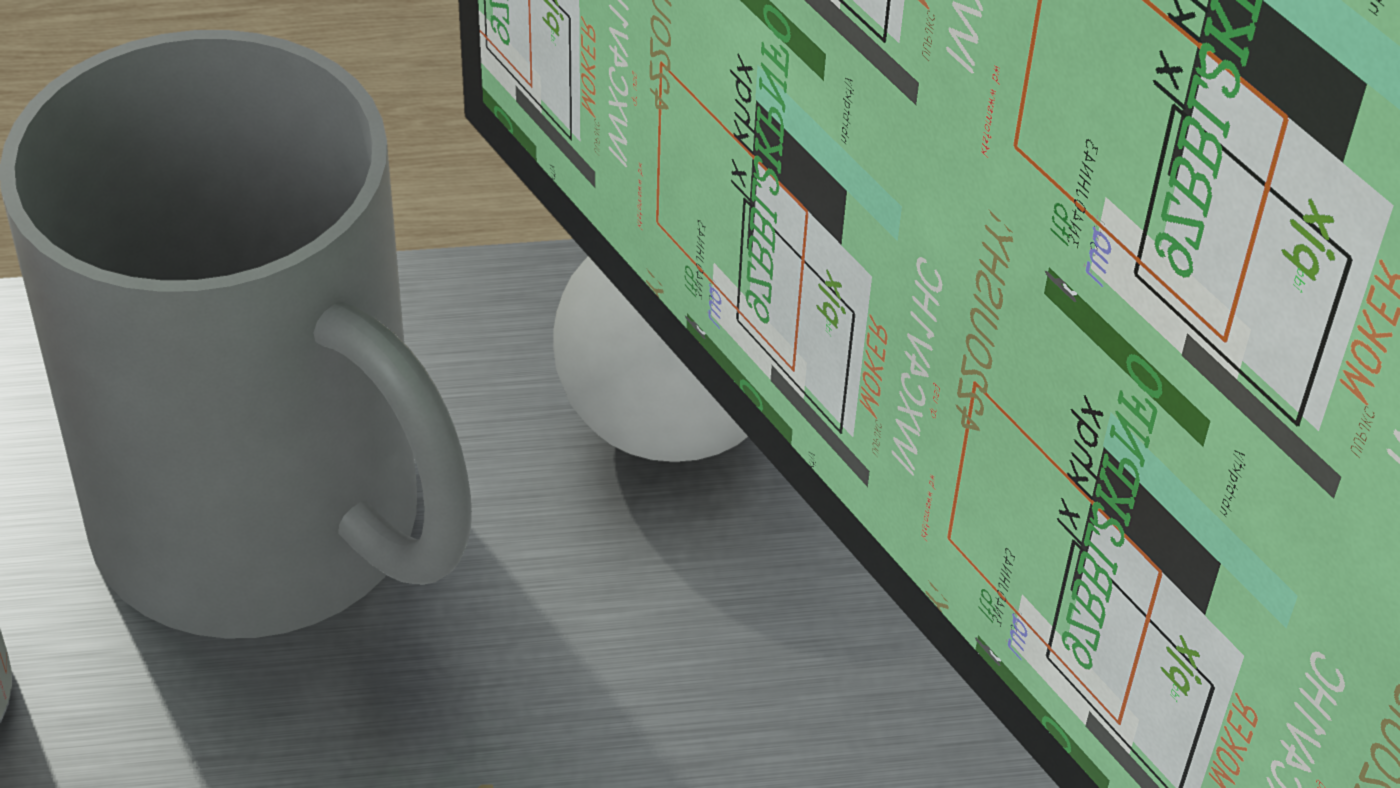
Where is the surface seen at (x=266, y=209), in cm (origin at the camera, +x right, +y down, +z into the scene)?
(-10.0, -4.3, 57.4)

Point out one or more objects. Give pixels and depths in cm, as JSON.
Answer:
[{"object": "mug", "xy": [242, 372], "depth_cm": 50.6}]

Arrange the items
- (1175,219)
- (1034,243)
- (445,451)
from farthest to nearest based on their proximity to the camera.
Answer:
(445,451) → (1034,243) → (1175,219)

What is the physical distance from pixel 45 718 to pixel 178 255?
0.11 metres

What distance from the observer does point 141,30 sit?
1.77m

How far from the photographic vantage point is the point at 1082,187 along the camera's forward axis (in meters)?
0.32

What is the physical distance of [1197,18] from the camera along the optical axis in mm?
287

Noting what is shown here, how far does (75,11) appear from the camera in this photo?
1.78 metres

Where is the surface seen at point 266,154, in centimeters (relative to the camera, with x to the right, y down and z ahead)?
(-9.8, -5.4, 56.1)

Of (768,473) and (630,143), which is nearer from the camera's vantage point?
(630,143)

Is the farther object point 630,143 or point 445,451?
point 445,451

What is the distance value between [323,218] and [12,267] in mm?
1105

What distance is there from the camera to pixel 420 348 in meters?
0.63

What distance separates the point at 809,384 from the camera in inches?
16.30

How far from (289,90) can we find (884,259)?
21.1 centimetres

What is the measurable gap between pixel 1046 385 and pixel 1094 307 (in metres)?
0.02

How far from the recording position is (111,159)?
0.55 metres

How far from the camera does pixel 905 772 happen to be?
21.78 inches
